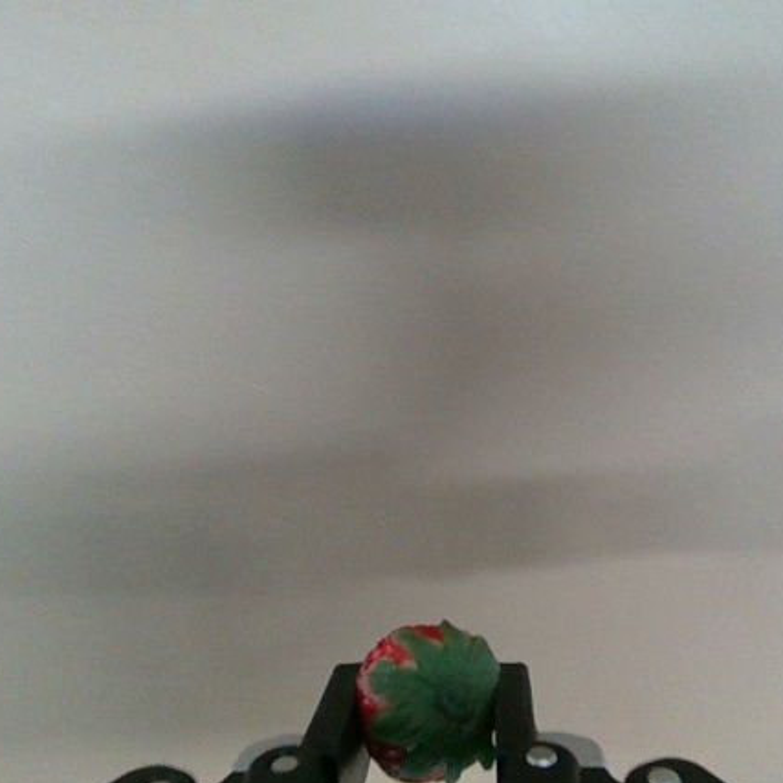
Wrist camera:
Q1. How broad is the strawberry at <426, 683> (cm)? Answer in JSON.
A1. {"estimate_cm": 3}

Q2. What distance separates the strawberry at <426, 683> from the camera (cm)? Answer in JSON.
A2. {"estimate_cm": 14}

